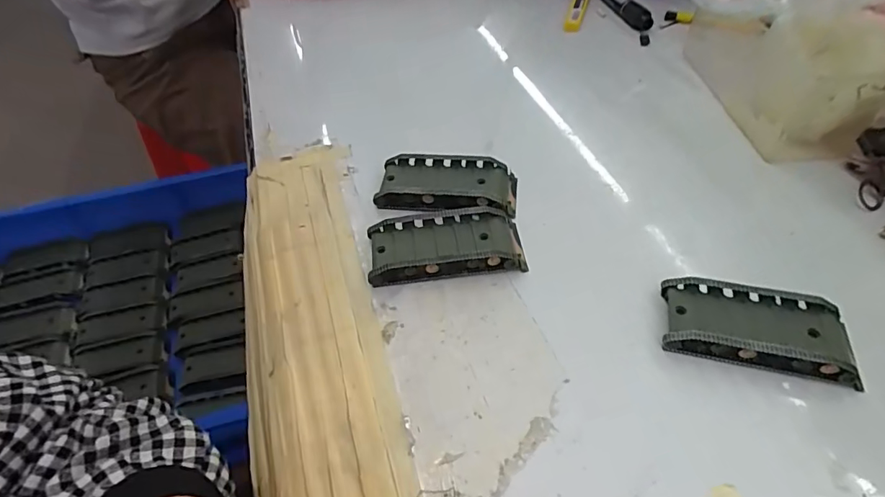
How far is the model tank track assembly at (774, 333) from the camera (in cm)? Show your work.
Endpoints: (666, 308), (852, 346)
Real span ≈ 10.3 cm
Span in pixels = √((852 - 666)² + (346 - 308)²) = 190 px
Focal length ≈ 490 px
Depth = focal length · real span / span in pixels = 490 · 10.3 / 190 = 26.6 cm
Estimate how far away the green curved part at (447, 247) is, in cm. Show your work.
Endpoints: (371, 253), (519, 238)
Real span ≈ 9.5 cm
Span in pixels = √((519 - 371)² + (253 - 238)²) = 149 px
Depth = focal length · real span / span in pixels = 490 · 9.5 / 149 = 31.2 cm
